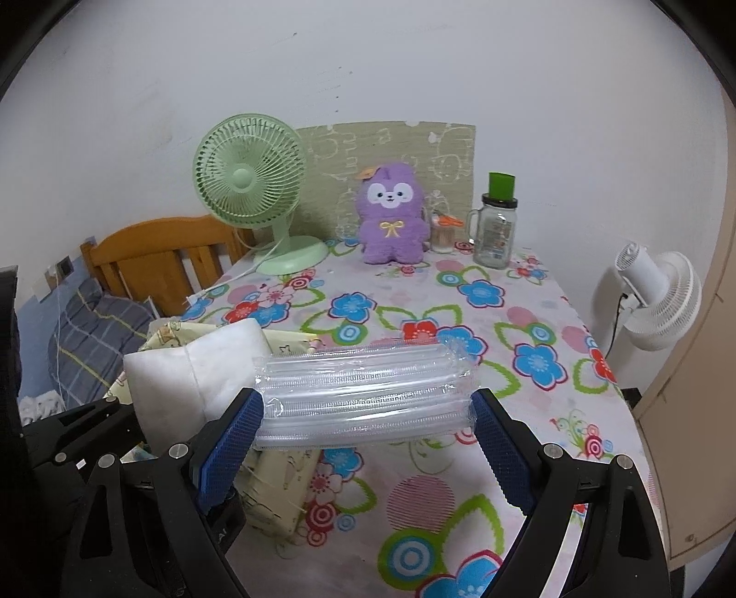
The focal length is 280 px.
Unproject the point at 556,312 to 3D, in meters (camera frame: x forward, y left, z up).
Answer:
(0.395, -0.318, 0.005)

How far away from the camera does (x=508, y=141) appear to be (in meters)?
0.484

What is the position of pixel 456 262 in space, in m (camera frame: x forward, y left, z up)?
(0.546, -0.183, 0.107)

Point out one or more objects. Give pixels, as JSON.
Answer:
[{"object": "clear air cushion", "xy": [364, 396]}]

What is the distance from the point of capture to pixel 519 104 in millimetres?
422

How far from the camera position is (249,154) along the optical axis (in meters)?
0.380

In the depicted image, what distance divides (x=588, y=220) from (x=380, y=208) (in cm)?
55.1

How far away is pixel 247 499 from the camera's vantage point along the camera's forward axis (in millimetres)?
124

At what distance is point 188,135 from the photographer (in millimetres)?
536

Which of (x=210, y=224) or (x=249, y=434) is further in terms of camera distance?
(x=210, y=224)

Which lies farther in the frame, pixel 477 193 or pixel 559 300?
pixel 477 193

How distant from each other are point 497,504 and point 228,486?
22.3 centimetres

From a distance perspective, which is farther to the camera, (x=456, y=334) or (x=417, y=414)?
(x=456, y=334)

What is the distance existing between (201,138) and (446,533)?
89.2 centimetres

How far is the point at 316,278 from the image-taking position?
1.723 ft

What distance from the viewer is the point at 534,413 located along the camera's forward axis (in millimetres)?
256

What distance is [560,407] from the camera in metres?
0.256

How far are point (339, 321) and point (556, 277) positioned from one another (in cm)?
61.7
